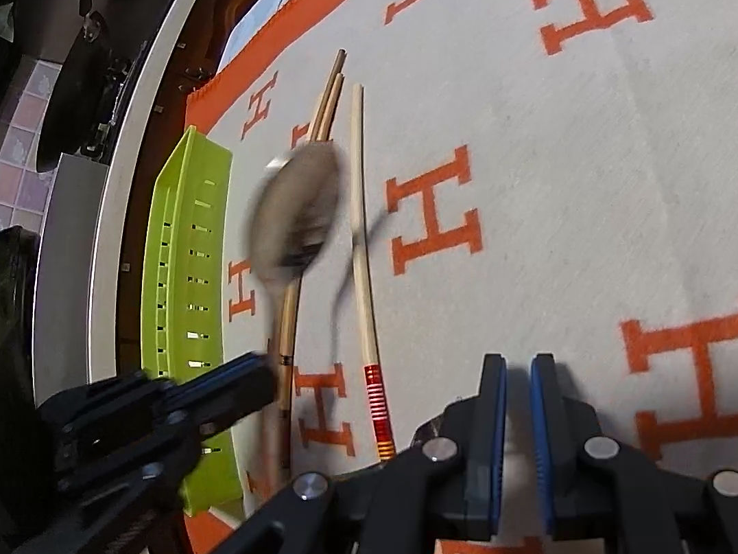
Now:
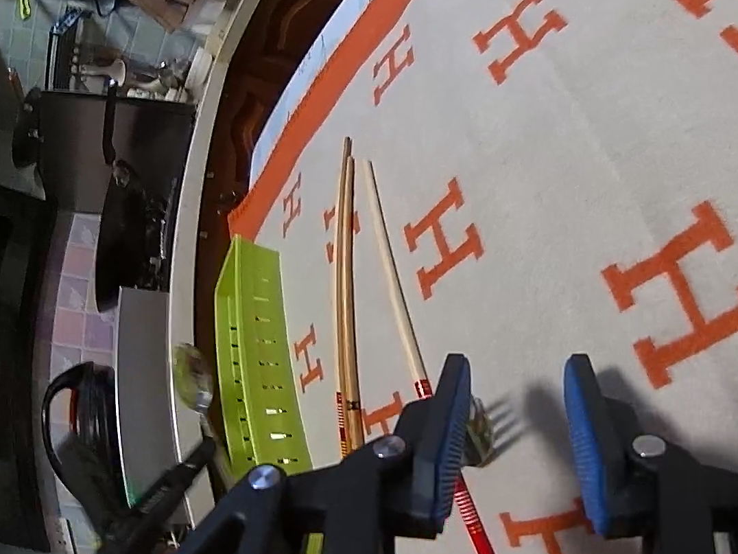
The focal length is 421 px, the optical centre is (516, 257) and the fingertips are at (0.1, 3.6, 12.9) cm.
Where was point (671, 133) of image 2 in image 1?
out of view
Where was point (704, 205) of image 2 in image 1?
out of view
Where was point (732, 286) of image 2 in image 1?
out of view
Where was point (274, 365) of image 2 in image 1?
[203, 283]
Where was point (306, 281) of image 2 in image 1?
[256, 199]
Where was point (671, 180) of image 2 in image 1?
[727, 254]
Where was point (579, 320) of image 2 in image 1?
[580, 366]
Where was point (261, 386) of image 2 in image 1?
[186, 304]
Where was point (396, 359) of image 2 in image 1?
[345, 328]
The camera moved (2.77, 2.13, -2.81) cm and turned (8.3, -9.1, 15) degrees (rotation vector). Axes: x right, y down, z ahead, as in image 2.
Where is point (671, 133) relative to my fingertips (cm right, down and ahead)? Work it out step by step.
Match in image 1: out of view, so can't triangulate
Estimated depth ≈ 13.2 cm
Right of the camera ≈ 5.3 cm
Down from the camera ≈ -4.2 cm
From the fingertips = (right, down, depth) − fingertips = (5.3, -4.2, 13.2) − (0.1, 3.6, 12.9) = (5.2, -7.8, 0.3) cm
If I closed now, would that point be between the fingertips? no
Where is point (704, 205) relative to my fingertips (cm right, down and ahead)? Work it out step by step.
Match in image 1: out of view, so can't triangulate
Estimated depth ≈ 12.2 cm
Right of the camera ≈ 5.9 cm
Down from the camera ≈ -1.6 cm
From the fingertips = (right, down, depth) − fingertips = (5.9, -1.6, 12.2) − (0.1, 3.6, 12.9) = (5.8, -5.2, -0.7) cm
If I closed now, would that point be between the fingertips? no
